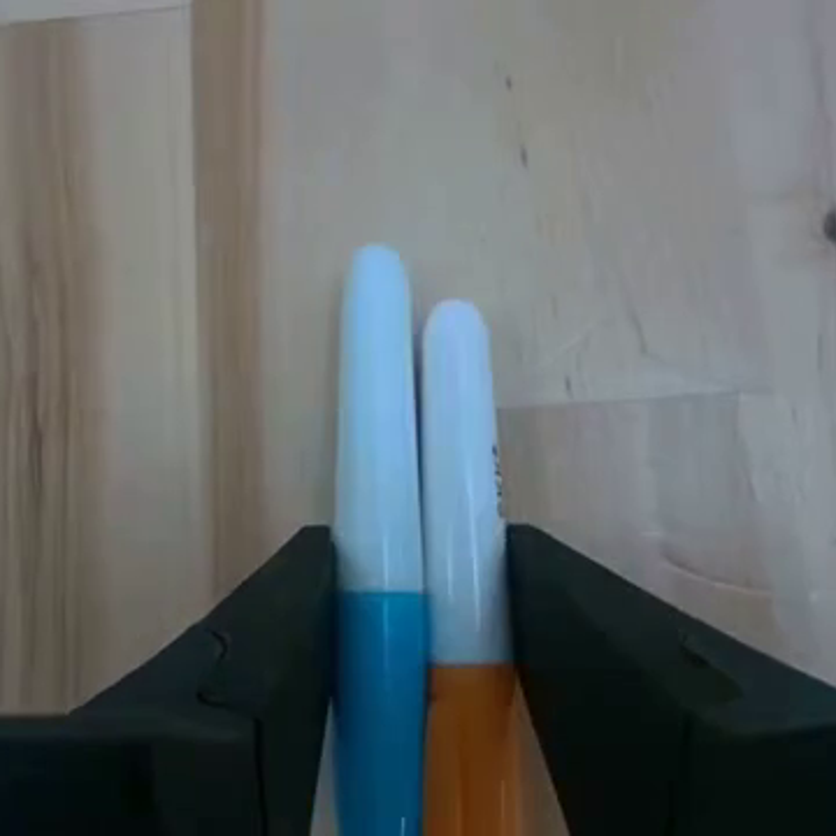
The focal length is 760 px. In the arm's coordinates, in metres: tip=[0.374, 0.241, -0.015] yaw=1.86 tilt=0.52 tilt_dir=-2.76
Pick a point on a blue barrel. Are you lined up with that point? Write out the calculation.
Blue barrel: at (384, 651)
Spot straight below the gripper: (419, 551)
Gap right in the image ≈ -0.006 m
Gap up in the image ≈ -0.012 m
Image right, in the arm's axes = (cos(yaw), sin(yaw)) = (cos(1.86), sin(1.86)) = (-0.285, 0.958)
Image up, in the arm's axes = (-sin(yaw), cos(yaw)) = (-0.958, -0.285)
Move = gap right × image right + gap up × image up = -0.006 × (-0.285, 0.958) + (-0.012) × (-0.958, -0.285) = (0.013, -0.002) m
Target = tip + move = (0.374, 0.241) + (0.013, -0.002) = (0.387, 0.239) m
Length of the move = √(0.013² + (-0.002)²) = 0.013 m
Lined up (within 0.02 m)? 0.013 < 0.02, so yes
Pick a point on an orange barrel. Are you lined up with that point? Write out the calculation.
Orange barrel: at (465, 700)
Spot straight below the gripper: (419, 551)
Gap right in the image ≈ 0.004 m
Gap up in the image ≈ -0.017 m
Image right, in the arm's axes = (cos(yaw), sin(yaw)) = (cos(1.86), sin(1.86)) = (-0.285, 0.958)
Image up, in the arm's axes = (-sin(yaw), cos(yaw)) = (-0.958, -0.285)
Move = gap right × image right + gap up × image up = 0.004 × (-0.285, 0.958) + (-0.017) × (-0.958, -0.285) = (0.015, 0.009) m
Target = tip + move = (0.374, 0.241) + (0.015, 0.009) = (0.389, 0.250) m
Length of the move = √(0.015² + 0.009²) = 0.017 m
Lined up (within 0.02 m)? 0.017 < 0.02, so yes
